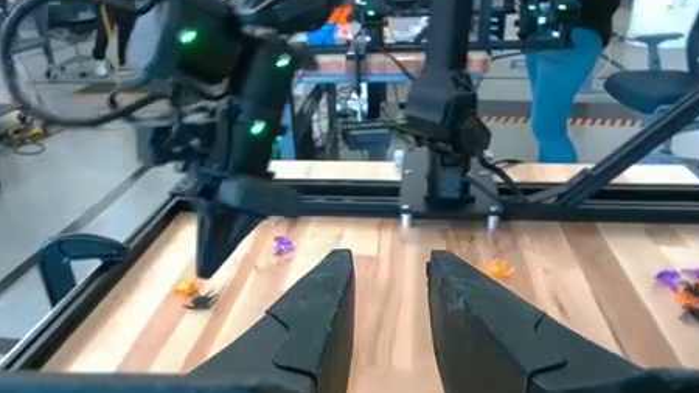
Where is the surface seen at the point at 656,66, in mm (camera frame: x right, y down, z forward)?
(1549, -659, 2510)

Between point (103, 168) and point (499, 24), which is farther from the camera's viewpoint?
point (103, 168)

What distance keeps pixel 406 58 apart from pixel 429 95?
1.141 m

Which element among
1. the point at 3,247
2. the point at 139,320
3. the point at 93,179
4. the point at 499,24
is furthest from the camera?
the point at 93,179

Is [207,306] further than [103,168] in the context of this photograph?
No

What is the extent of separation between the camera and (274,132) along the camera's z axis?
408 mm

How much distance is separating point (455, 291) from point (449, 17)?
0.517m

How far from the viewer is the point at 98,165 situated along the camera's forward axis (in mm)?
3317

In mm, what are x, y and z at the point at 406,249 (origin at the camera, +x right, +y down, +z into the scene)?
(66, 61, 588)

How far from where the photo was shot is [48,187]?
301.5 cm

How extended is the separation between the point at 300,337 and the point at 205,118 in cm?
34.6

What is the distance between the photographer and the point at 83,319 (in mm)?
499

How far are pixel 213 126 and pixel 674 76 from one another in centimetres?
258.6

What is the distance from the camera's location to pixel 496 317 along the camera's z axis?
7.5cm

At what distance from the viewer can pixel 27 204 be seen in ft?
9.284

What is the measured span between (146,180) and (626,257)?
293.5cm

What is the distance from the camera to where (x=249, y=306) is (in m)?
0.505

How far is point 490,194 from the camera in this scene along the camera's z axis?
0.640 metres

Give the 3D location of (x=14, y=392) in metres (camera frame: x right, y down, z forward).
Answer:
(-0.024, 0.014, 0.036)

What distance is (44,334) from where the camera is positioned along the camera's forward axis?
0.462 meters

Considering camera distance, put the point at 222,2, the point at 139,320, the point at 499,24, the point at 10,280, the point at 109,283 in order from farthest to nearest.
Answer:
the point at 10,280 > the point at 499,24 > the point at 109,283 > the point at 139,320 > the point at 222,2

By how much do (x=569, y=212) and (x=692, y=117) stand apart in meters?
0.168

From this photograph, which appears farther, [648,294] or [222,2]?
[648,294]
